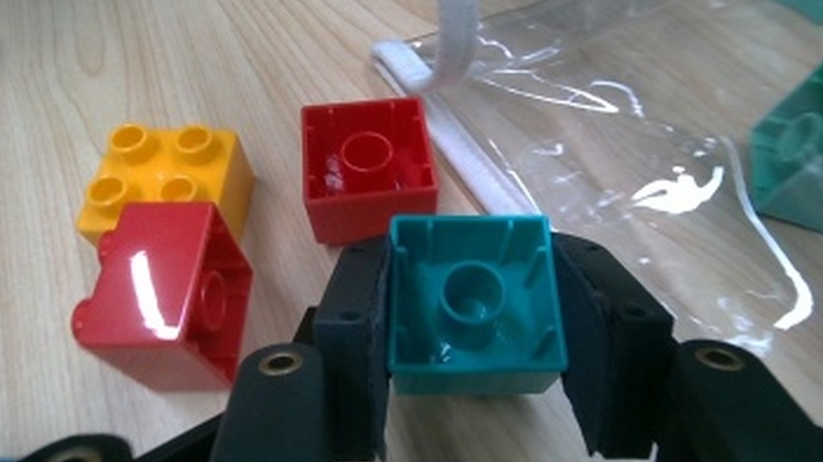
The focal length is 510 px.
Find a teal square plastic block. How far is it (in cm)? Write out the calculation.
Position in the image: (474, 329)
Edge pixels: (478, 216), (478, 392)
Span in pixels = 392 - 216 = 176 px
True span ≈ 3.0 cm
Depth = focal length × true span / span in pixels = 510 × 3.0 / 176 = 8.7 cm
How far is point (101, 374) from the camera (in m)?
0.118
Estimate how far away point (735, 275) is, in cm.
13.5
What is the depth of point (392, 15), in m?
0.190
